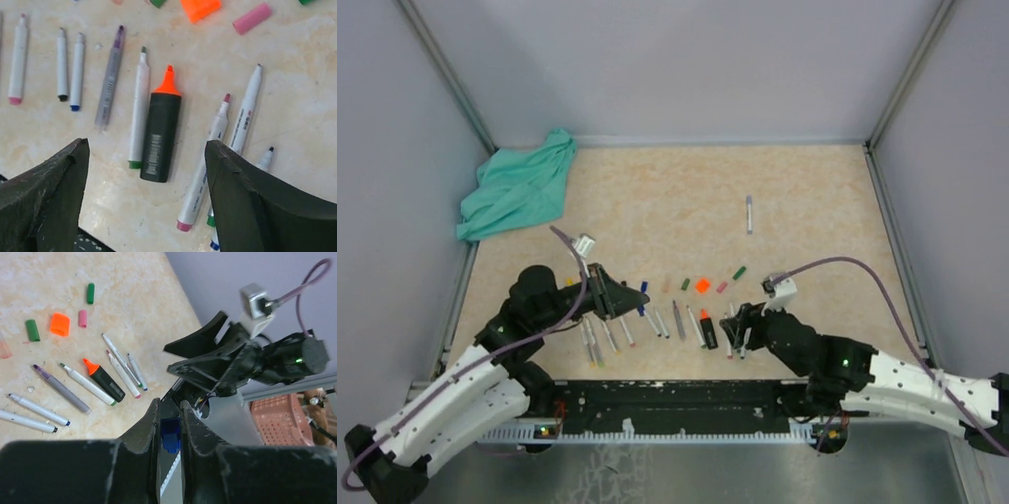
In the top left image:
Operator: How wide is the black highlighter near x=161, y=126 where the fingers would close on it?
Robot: about 2.7 centimeters
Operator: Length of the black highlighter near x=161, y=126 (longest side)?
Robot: about 9.9 centimeters
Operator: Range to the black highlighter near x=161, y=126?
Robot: about 25.9 centimeters
